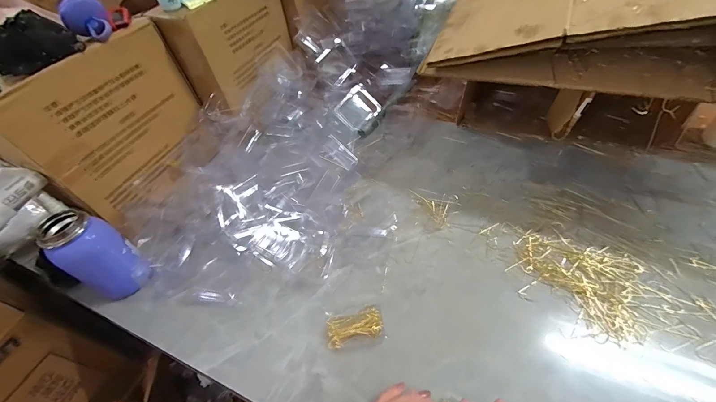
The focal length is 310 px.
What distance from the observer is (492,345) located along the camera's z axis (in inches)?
14.31

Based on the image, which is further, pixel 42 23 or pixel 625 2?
pixel 42 23

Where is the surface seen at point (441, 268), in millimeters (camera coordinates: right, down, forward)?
(118, 96, 437)

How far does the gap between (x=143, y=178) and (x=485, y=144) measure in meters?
0.659

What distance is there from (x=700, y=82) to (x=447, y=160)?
0.335 metres

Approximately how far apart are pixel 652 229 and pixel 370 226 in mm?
411

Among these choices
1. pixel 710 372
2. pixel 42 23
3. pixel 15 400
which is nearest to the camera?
pixel 710 372

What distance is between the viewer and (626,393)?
323 millimetres

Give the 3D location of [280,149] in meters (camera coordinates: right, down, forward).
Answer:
(-0.145, -0.096, 0.577)

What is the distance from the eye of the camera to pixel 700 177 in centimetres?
50.1

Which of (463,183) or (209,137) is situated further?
(209,137)

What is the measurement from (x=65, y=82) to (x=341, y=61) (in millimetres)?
527

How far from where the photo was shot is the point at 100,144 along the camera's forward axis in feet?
1.597

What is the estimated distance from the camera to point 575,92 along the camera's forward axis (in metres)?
0.544

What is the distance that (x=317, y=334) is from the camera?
0.403m

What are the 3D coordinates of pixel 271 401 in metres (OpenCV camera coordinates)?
(-0.101, 0.233, 0.357)

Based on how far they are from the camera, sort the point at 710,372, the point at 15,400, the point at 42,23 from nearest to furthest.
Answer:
the point at 710,372 < the point at 42,23 < the point at 15,400

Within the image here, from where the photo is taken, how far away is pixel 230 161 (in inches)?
22.48

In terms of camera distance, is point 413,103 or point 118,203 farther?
point 413,103

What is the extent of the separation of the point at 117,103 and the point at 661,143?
938 millimetres

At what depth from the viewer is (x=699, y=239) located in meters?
0.428

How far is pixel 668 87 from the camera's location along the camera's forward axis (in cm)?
35.5

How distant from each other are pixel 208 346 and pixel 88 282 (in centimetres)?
20.9
